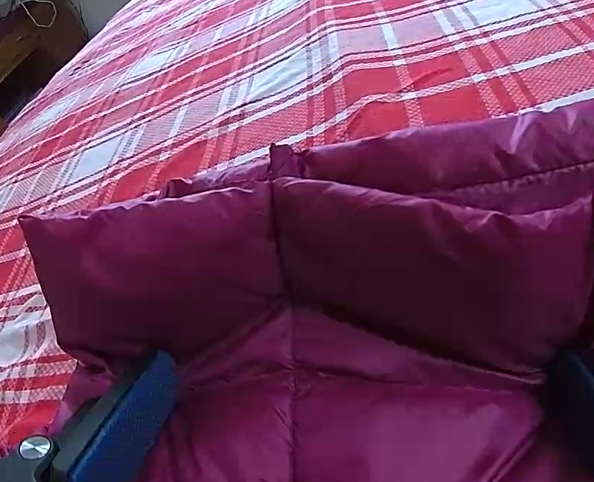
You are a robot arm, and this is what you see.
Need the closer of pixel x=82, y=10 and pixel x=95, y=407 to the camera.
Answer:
Pixel x=95, y=407.
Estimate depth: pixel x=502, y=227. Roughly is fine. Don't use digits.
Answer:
Nine centimetres.
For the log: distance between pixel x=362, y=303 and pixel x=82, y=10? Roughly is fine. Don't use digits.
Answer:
Two hundred fifty-one centimetres.
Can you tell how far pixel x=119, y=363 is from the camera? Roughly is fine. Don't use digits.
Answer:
Twelve centimetres.
